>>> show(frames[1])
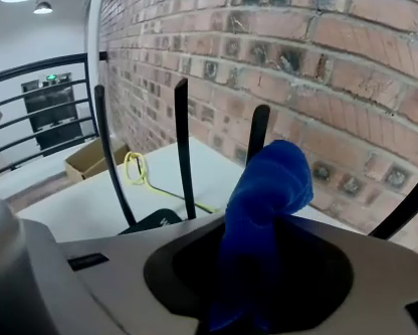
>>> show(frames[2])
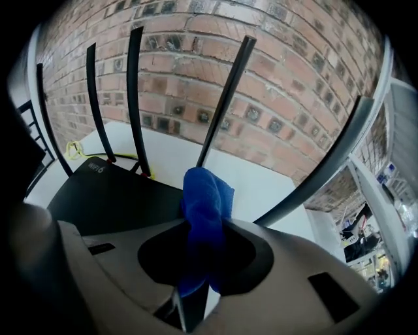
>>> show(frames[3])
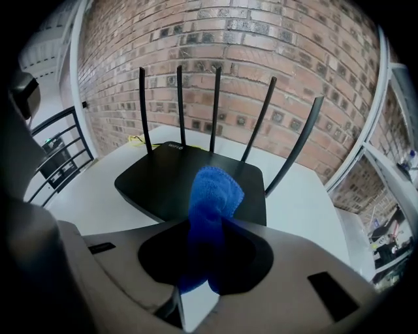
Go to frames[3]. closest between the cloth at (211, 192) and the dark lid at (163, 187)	the cloth
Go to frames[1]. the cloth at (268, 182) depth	9.0 centimetres
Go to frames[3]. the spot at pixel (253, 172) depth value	20.3 centimetres
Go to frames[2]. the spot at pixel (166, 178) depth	20.4 centimetres
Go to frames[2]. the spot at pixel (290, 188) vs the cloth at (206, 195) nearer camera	the cloth at (206, 195)
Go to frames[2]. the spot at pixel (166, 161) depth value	23.6 centimetres
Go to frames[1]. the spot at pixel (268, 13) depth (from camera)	17.4 centimetres
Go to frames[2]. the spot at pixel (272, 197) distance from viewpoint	25.9 centimetres
